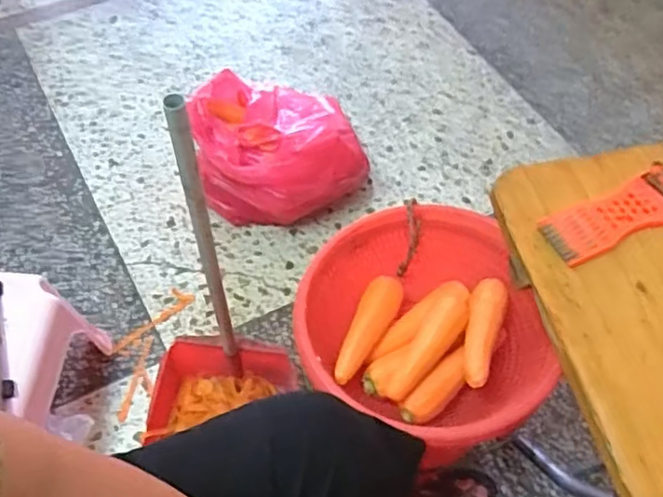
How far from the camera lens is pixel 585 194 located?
2.270 feet

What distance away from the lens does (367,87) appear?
5.583 ft

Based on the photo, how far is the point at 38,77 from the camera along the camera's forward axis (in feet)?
5.50

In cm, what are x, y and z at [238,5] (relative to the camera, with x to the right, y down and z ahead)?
(-26.4, -65.4, 188.0)

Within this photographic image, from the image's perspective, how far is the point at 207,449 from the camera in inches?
21.64

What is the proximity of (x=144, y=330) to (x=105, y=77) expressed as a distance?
0.76 m

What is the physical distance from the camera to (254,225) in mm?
1397

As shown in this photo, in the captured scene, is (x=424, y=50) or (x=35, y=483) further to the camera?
(x=424, y=50)

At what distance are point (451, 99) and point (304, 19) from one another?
489mm

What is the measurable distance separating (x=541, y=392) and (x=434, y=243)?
275mm

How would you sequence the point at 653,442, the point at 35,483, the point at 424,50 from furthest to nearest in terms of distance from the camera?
the point at 424,50, the point at 653,442, the point at 35,483

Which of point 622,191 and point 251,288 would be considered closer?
point 622,191

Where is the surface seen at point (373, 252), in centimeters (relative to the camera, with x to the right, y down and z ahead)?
(6.0, 1.2, 95.8)

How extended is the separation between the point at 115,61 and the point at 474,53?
0.94 metres

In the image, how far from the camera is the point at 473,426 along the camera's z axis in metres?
0.75

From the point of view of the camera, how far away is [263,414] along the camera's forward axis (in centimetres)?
59.1

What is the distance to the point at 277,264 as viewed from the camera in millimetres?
1345

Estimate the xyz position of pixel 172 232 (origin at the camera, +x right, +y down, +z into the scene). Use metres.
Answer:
(-0.350, -0.028, 1.392)

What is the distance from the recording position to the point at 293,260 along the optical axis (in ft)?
4.45

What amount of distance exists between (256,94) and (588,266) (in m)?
0.95

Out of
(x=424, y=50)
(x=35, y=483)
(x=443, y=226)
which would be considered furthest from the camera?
(x=424, y=50)

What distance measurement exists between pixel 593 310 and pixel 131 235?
1038 mm

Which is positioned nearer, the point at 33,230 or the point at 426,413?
the point at 426,413
